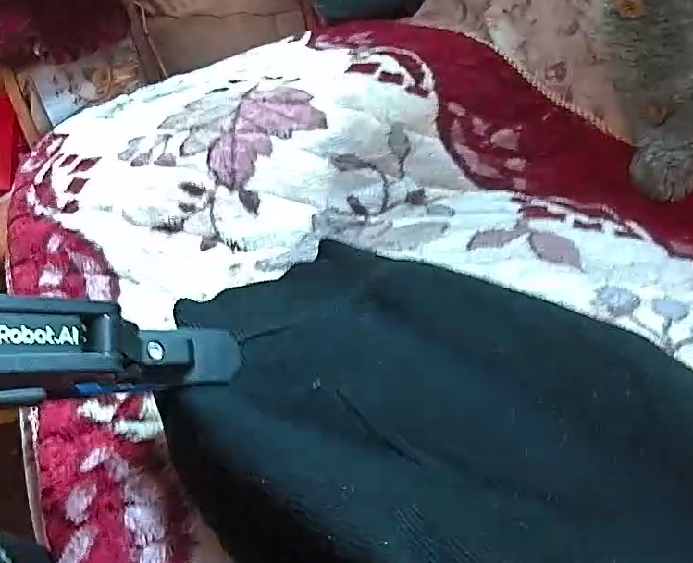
Operator: Find the depth of the surface at x=446, y=395. Answer in cm.
Robot: 17.6 centimeters
Operator: depth of the surface at x=569, y=169
Answer in cm.
Robot: 45.5 centimeters
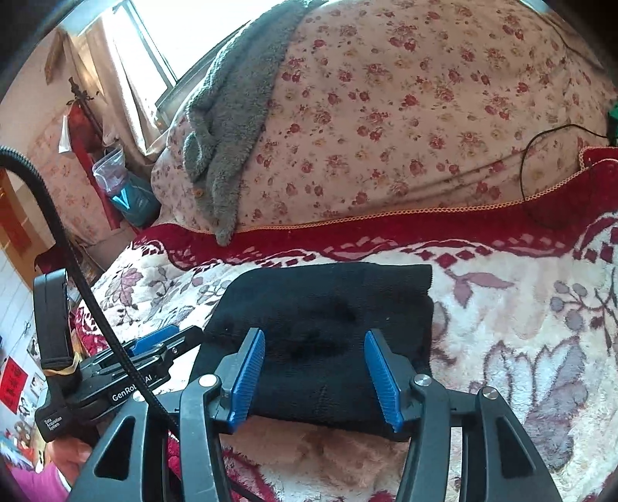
Operator: Find the depth of the surface at x=336, y=273. Answer in cm.
Robot: 19.7 centimeters
Operator: depth of the surface at x=335, y=160
Answer in cm.
Robot: 42.6 centimeters
